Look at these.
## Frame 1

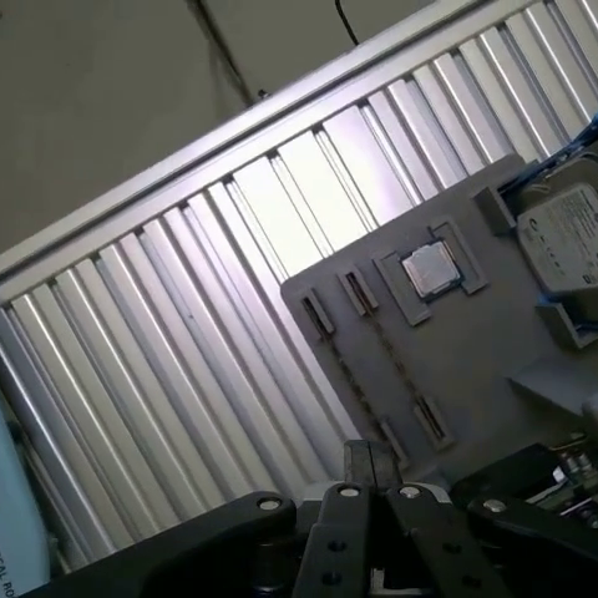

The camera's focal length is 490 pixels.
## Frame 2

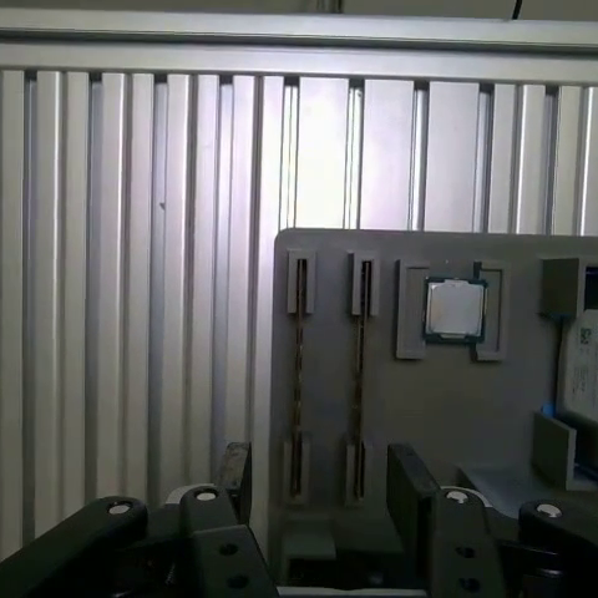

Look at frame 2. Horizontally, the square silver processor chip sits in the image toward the right.
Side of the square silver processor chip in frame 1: right.
